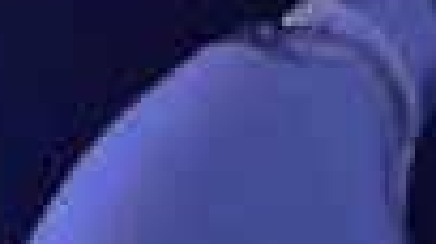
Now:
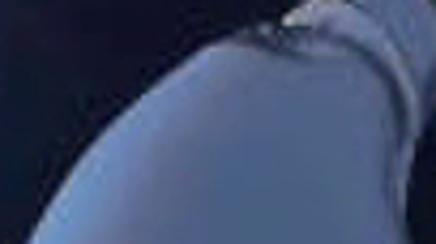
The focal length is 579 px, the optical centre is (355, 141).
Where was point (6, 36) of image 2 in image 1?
[14, 18]
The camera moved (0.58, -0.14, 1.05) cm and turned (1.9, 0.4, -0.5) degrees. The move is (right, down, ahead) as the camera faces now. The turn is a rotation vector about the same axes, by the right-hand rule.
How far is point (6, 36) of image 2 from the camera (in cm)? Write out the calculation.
Same point in image 1: (14, 18)
Lens distortion: too large to triangulate
Depth ≈ 93.2 cm
